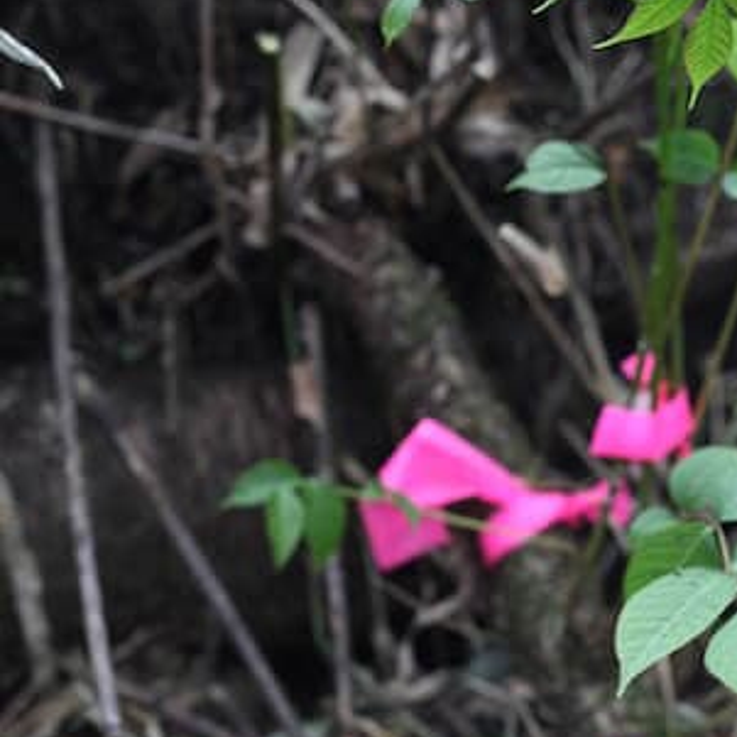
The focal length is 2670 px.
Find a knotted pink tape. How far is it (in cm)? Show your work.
Pixel: (512, 498)
Edges: (366, 527), (691, 422)
Apparent span = √((691 − 366)² + (527 − 422)²) = 342 px
Actual span ≈ 13.9 cm
Distance = focal length × actual span ÷ apparent span = 2670 × 13.9 ÷ 342 = 108.5 cm
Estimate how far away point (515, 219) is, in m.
1.23
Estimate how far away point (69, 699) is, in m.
1.12
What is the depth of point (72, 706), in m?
1.12
